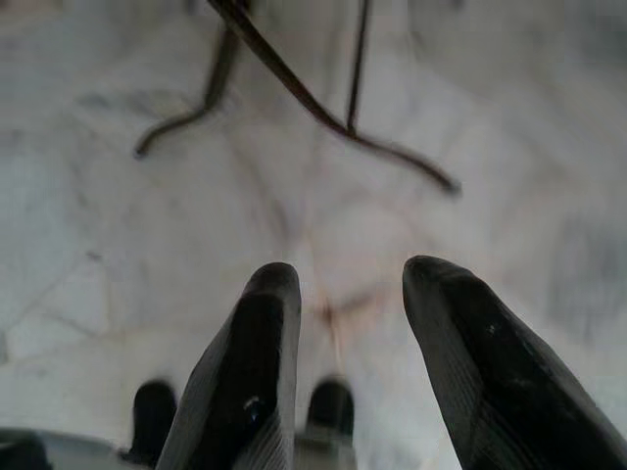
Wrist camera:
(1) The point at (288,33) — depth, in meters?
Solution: The camera sees the point at (288,33) at a depth of 0.912 m.
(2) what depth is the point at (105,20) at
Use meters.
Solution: The point at (105,20) has a depth from the camera of 0.980 m.
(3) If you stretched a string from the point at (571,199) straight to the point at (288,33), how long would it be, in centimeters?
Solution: From the point at (571,199) to the point at (288,33) it is 70.0 cm.
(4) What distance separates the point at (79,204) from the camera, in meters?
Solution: In this image, the depth of the point at (79,204) is roughly 0.834 m.
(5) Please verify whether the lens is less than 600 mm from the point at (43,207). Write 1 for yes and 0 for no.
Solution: 0
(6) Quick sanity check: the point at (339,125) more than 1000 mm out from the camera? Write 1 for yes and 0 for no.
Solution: 0
